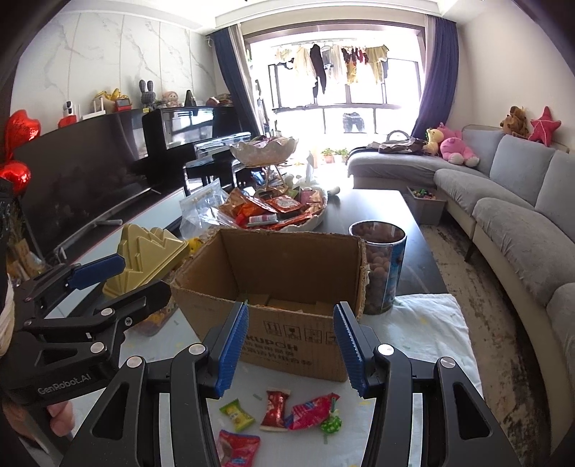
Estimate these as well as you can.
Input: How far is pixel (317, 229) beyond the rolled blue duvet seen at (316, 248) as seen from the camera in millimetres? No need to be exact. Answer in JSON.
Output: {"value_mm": null}
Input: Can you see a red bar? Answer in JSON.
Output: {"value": true}
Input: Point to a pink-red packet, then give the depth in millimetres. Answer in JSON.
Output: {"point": [312, 415], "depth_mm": 198}
